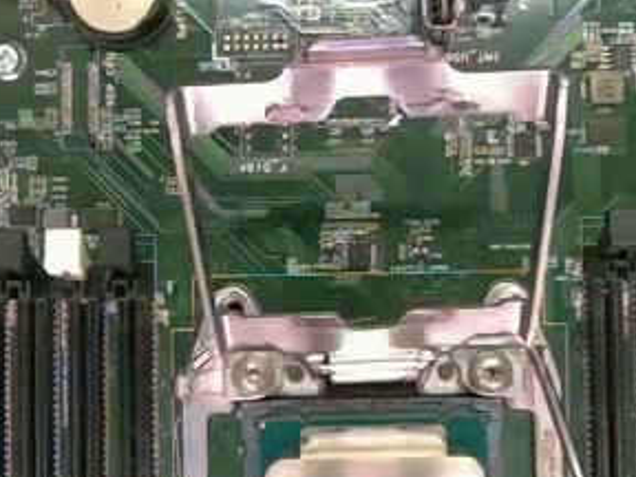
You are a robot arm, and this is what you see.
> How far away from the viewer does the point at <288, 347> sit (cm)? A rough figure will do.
18
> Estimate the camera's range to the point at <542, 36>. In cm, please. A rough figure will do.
18
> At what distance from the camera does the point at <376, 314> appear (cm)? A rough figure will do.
18
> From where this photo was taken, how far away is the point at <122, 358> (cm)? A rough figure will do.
18
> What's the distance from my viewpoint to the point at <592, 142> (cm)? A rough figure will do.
18
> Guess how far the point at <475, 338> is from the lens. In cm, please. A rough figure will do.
17
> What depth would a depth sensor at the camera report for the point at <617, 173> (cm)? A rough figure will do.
18
